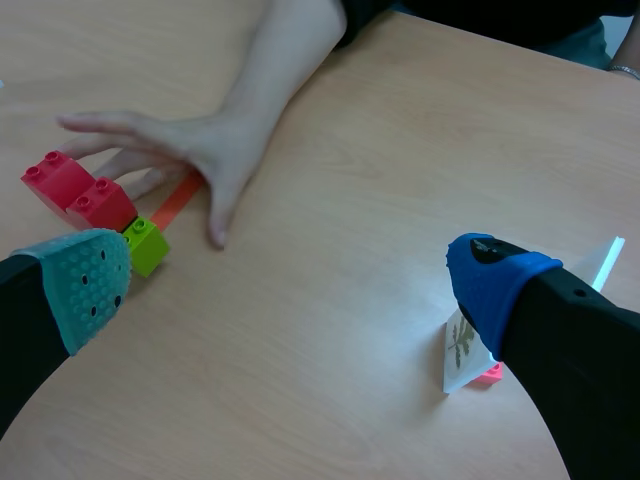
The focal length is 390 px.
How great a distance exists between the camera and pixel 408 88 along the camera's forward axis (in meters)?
0.473

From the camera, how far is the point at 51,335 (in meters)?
0.091

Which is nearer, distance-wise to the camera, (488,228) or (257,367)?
(257,367)

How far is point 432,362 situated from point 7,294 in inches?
11.30

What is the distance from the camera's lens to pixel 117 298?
114mm

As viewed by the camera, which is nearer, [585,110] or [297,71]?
[297,71]

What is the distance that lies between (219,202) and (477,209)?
0.246m

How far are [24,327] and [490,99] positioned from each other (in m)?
0.501

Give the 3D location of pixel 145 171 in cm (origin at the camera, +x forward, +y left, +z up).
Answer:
(39.4, 18.3, 6.8)

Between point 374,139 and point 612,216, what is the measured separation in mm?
252

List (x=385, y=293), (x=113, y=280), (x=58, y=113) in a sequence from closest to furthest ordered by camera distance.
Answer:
(x=113, y=280) → (x=385, y=293) → (x=58, y=113)

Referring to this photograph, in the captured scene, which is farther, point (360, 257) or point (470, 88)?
point (470, 88)

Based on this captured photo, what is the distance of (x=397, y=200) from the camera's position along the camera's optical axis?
387 millimetres

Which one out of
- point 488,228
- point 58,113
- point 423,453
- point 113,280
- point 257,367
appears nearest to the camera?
point 113,280

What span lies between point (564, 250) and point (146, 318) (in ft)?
1.238

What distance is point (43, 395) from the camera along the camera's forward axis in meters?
0.287

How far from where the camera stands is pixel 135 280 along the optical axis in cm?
33.5

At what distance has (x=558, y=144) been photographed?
1.419 ft

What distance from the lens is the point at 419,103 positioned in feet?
1.509

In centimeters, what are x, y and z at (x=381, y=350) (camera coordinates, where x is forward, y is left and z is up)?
(31.2, -4.4, -9.0)

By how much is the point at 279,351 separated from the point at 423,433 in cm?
12.3

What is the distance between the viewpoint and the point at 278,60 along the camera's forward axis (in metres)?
0.382

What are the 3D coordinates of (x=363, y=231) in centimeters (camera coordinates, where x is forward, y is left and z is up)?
(36.8, -3.5, 0.6)
